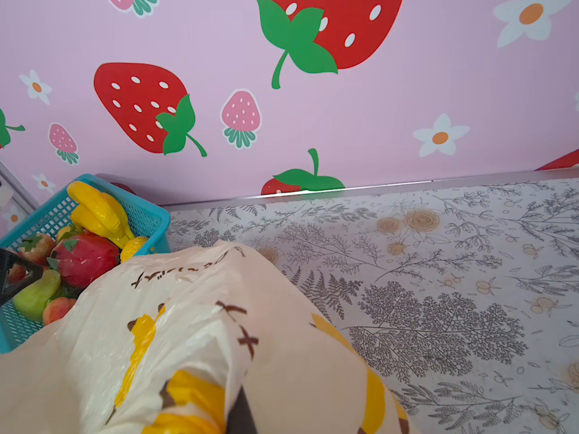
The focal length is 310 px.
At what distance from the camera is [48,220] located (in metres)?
0.554

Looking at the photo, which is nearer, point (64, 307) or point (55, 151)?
point (64, 307)

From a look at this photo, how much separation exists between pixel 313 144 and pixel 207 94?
0.185m

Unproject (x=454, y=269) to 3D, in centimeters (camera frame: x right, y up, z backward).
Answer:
(18.1, -5.6, -41.3)

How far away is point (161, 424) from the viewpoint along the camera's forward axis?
0.066m

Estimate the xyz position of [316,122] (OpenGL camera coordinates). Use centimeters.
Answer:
(3.5, 13.5, -49.3)

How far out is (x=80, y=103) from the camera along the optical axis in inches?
20.19

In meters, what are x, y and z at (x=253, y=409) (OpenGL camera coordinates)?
(-0.011, -0.049, -0.086)

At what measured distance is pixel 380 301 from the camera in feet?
1.317

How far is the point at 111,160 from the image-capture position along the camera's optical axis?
0.594 m

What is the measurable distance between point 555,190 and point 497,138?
3.38 inches

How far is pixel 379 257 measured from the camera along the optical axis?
1.452ft

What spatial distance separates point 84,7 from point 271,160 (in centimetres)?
36.1

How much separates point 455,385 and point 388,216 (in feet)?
0.691

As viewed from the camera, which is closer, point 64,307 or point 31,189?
point 64,307

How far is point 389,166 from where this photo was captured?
0.530m

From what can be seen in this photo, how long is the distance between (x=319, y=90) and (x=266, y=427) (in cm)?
43.7

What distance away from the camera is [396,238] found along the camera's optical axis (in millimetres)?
458

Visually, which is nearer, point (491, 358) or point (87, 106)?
point (491, 358)

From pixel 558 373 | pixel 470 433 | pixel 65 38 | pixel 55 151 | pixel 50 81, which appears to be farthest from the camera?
pixel 55 151

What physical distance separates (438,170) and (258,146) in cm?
27.3

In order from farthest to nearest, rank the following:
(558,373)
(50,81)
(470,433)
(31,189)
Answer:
(31,189) > (50,81) > (558,373) > (470,433)

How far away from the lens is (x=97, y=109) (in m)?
0.517
